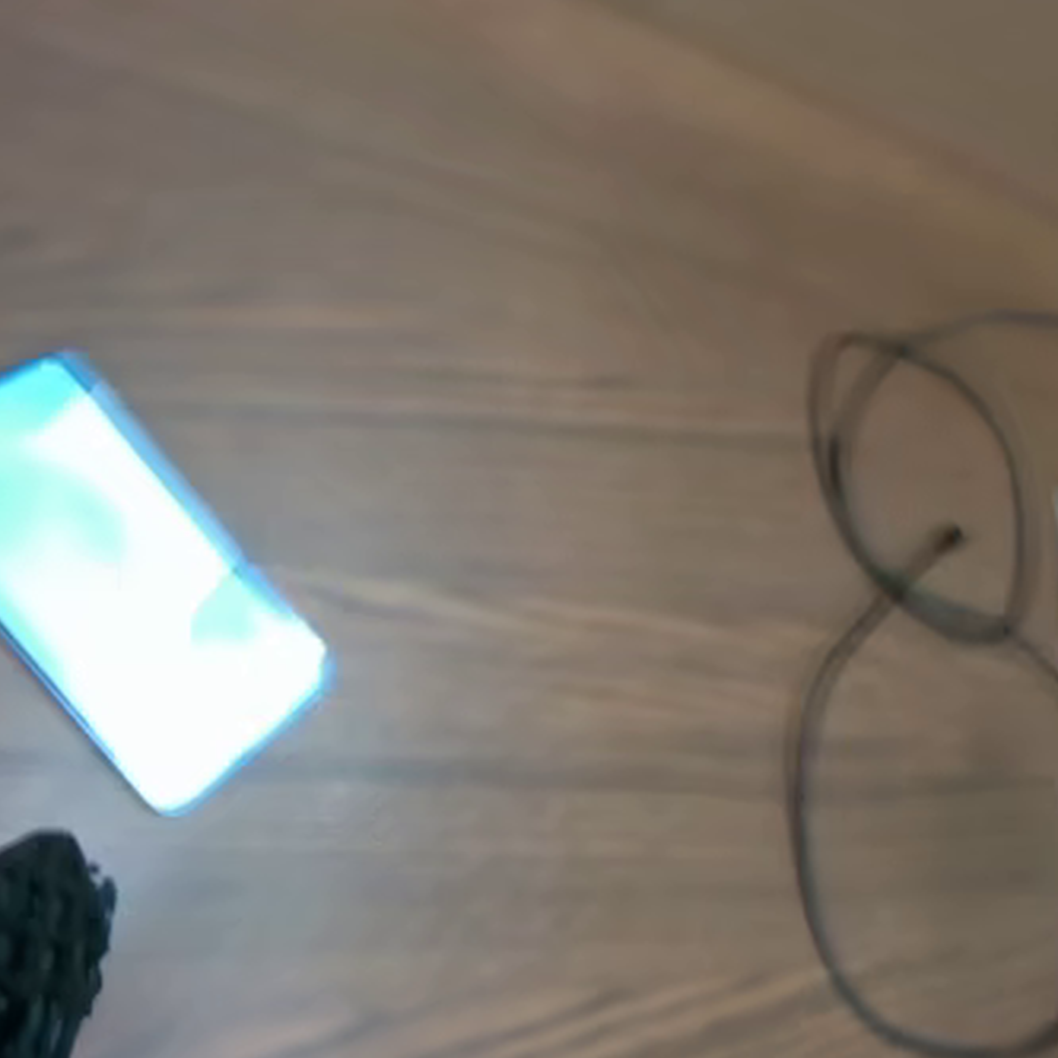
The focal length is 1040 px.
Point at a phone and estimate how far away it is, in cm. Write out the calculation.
Position in the image: (71, 529)
Edge pixels: (10, 643), (193, 490)
Size in the image = √((193 − 10)² + (643 − 490)²) = 239 px
True size ≈ 8.2 cm
Distance = focal length × true size / size in the image = 1040 × 8.2 / 239 = 35.7 cm
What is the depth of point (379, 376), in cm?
45.6
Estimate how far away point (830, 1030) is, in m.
0.480
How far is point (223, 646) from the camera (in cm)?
37.9
